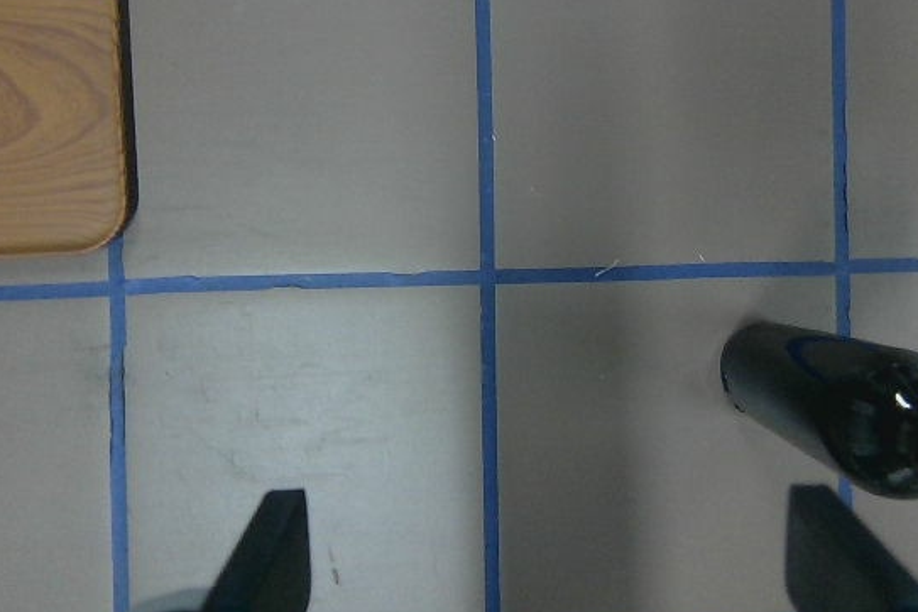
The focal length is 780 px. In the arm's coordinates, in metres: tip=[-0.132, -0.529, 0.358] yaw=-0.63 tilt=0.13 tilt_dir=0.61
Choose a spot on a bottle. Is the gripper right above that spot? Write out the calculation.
Bottle: at (869, 408)
Where the gripper would land: (478, 319)
Offset right in the picture ≈ 0.175 m
Offset up in the picture ≈ -0.026 m
Picture right, in the arm's axes = (cos(yaw), sin(yaw)) = (cos(-0.63), sin(-0.63)) = (0.808, -0.589)
Picture up, in the arm's axes = (-sin(yaw), cos(yaw)) = (0.589, 0.808)
Move = offset right × picture right + offset up × picture up = 0.175 × (0.808, -0.589) + (-0.026) × (0.589, 0.808) = (0.126, -0.124) m
Target = tip + move = (-0.132, -0.529) + (0.126, -0.124) = (-0.006, -0.653) m
Length of the move = √(0.126² + (-0.124)²) = 0.177 m
Lined up (within 0.02 m)? 0.177 ≥ 0.02, so no
